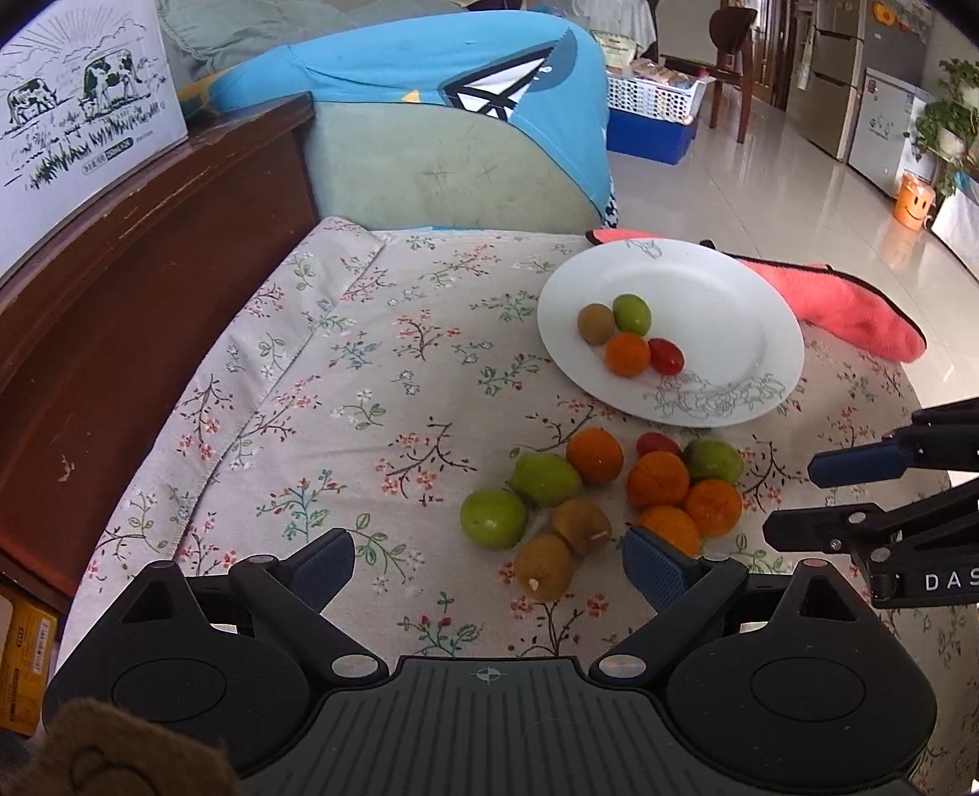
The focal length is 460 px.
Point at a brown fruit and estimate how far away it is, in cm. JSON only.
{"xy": [542, 565], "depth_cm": 19.6}
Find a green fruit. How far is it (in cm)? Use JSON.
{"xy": [491, 515], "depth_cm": 21.5}
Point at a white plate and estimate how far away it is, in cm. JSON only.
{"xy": [735, 332], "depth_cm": 31.5}
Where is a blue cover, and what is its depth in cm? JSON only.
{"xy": [525, 70], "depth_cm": 32.9}
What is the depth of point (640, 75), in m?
1.28
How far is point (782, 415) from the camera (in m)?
0.28
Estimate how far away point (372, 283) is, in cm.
41.3
